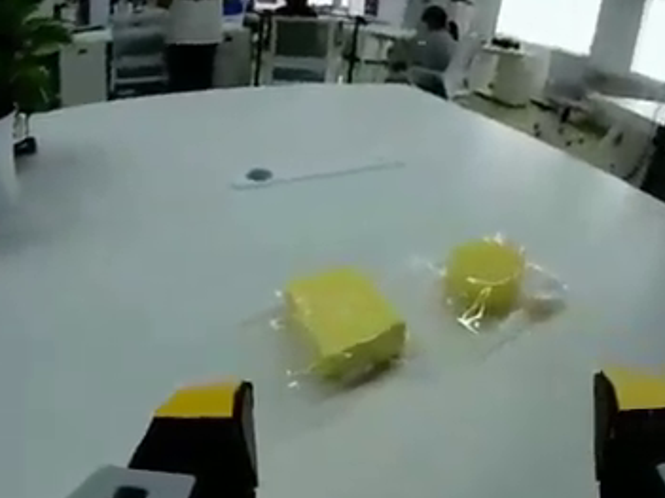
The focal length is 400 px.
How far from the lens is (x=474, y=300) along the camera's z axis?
1.183ft

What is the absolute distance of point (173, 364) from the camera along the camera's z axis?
305mm

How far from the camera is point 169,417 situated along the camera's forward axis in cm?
8.7

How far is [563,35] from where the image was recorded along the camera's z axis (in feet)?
13.263

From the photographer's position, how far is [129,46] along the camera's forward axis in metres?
2.520

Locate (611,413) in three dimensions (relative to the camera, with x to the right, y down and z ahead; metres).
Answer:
(0.059, 0.040, 0.070)

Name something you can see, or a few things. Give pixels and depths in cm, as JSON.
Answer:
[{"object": "square block", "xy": [343, 319], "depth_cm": 30.7}, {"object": "round block", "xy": [484, 275], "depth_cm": 36.0}]

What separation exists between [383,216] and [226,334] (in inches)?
10.56

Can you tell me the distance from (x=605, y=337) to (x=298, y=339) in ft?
0.984

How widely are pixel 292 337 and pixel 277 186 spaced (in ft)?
0.941

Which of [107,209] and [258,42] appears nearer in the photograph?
[107,209]

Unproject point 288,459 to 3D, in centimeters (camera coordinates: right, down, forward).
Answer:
(-3.6, 14.2, 24.7)

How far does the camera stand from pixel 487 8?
485.8 centimetres

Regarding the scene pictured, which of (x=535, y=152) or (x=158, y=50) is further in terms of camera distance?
(x=158, y=50)

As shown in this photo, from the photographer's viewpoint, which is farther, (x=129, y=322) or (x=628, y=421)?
(x=129, y=322)

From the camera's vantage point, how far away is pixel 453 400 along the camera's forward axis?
0.947 ft

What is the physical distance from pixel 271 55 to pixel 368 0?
63.01 inches

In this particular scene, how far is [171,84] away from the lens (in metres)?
2.607
